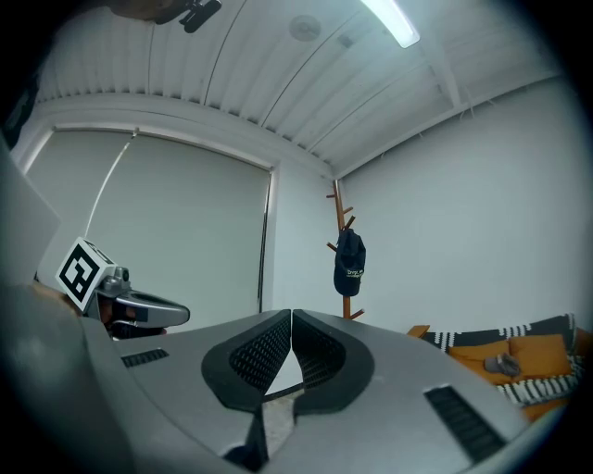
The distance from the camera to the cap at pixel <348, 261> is 0.53 m.
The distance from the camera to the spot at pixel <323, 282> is 1.49 m.
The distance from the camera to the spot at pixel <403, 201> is 1.25 m.
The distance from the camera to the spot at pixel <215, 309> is 1.07 m.
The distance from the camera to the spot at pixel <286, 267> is 1.30 m.
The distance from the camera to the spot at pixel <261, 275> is 1.37 m.
